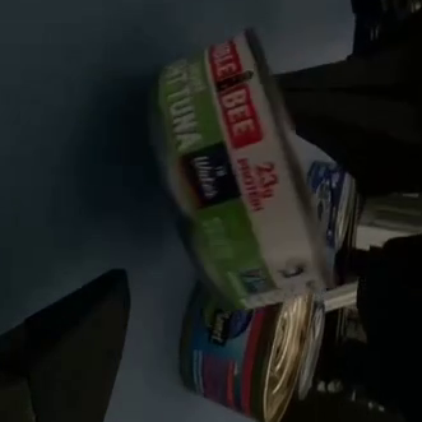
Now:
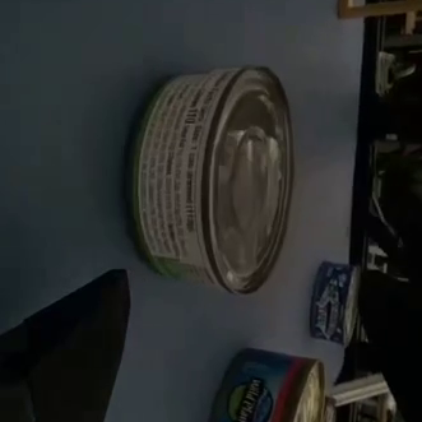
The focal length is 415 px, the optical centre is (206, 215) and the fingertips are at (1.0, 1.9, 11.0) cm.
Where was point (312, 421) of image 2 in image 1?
[300, 324]
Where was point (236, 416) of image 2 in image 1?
[211, 323]
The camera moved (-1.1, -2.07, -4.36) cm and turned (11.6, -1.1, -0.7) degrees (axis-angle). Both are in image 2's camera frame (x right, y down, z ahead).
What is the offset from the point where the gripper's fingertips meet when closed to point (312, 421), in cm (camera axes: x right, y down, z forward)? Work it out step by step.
In image 1: (300, 324)
Lens distortion: small
Without the rotation = (300, 324) rotated by (-11.6, 1.1, 0.7) degrees = (314, 422)
Shift in x = 314 - 312 = 2 px, too small to triangulate
Estimated depth ≈ 24.1 cm
Right of the camera = (x - centre x) * depth / focal length = (312 - 206) * 24.1 / 415 = 6.2 cm
Down from the camera = (y - centre y) * depth / focal length = (421 - 215) * 24.1 / 415 = 12.0 cm
Offset = (right, down, depth) - fingertips = (6.2, 12.0, 24.1) - (1.0, 1.9, 11.0) = (5.2, 10.1, 13.1) cm
Would closing now pinch that exact spot? no
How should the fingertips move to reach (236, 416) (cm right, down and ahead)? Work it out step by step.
In image 1: (211, 323)
Lens distortion: small
Without the rotation = (211, 323) rotated by (-11.6, 1.1, 0.7) degrees = (218, 419)
Shift in x = 218 - 236 = -18 px
Pixels from centre = 218 - 206 = 12 px
Depth = (focal length * move right - pixels from centre * move ahead) / shift = (415 * (-1.1) - 12 * (-4.36)) / (-18) = (-456.5 - (-52.32)) / (-18) = -404.18 / (-18) = 22.5 cm
Right of the camera = (x - centre x) * depth / focal length = (236 - 206) * 22.5 / 415 = 1.6 cm
Down from the camera = (y - centre y) * depth / focal length = (416 - 215) * 22.5 / 415 = 10.9 cm
Offset = (right, down, depth) - fingertips = (1.6, 10.9, 22.5) - (1.0, 1.9, 11.0) = (0.6, 9.0, 11.5) cm
Would closing now pinch that exact spot? no
